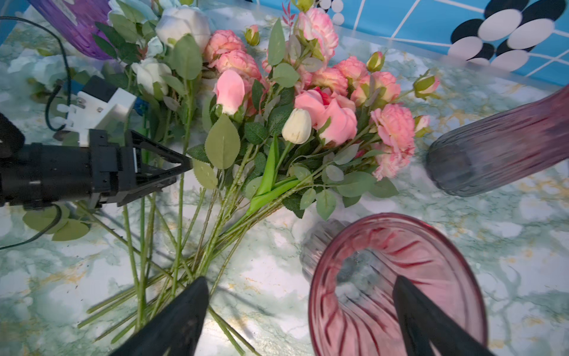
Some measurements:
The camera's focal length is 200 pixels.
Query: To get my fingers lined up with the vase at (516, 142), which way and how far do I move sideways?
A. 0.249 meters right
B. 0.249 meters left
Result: A
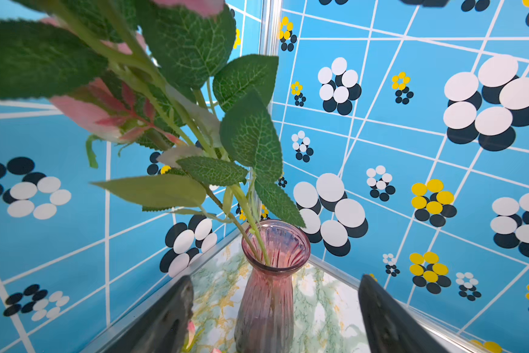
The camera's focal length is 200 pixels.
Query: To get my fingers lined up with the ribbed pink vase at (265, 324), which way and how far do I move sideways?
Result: 0.010 meters left
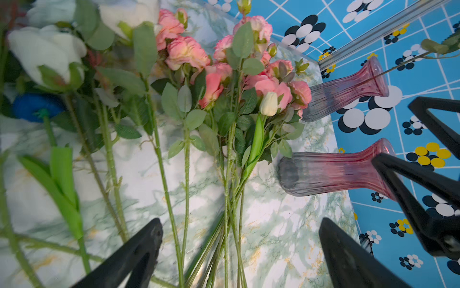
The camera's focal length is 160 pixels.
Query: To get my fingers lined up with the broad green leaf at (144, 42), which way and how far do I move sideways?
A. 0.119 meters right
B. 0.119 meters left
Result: B
